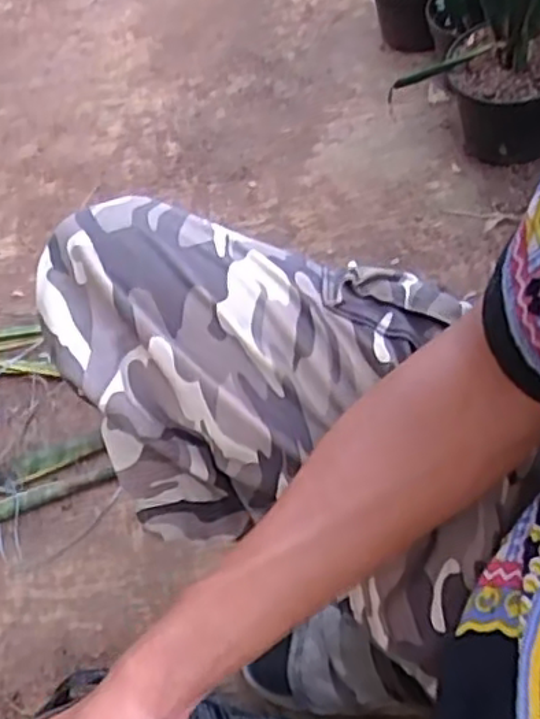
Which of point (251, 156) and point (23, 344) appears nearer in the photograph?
point (23, 344)

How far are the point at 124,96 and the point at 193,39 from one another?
0.156m

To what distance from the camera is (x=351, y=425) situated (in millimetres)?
414

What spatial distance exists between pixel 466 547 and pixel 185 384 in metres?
0.181

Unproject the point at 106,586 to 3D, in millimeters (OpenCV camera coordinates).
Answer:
(-147, 204, 699)

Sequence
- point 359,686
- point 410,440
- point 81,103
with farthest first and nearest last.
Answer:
point 81,103 > point 359,686 > point 410,440

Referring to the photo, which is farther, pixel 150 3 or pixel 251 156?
pixel 150 3

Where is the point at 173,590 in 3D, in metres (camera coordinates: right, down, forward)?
(-0.088, 0.211, 0.713)

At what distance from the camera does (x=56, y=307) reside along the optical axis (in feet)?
1.500

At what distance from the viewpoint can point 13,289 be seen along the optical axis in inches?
35.90

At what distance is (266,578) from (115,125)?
32.28 inches

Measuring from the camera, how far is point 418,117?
3.239 feet

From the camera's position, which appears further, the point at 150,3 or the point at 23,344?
the point at 150,3

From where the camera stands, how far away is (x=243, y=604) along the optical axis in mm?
390

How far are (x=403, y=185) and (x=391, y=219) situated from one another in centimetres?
5.5

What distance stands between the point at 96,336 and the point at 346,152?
61.7cm

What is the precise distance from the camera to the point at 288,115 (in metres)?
1.025

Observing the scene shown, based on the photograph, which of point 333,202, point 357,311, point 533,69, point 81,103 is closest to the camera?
point 357,311

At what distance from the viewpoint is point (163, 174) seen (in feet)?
3.292

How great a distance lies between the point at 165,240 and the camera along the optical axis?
0.465 meters

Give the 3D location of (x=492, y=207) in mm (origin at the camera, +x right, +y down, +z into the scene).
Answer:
(253, -174, 883)

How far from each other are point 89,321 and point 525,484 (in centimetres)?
26.6

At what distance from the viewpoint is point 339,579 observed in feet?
1.321
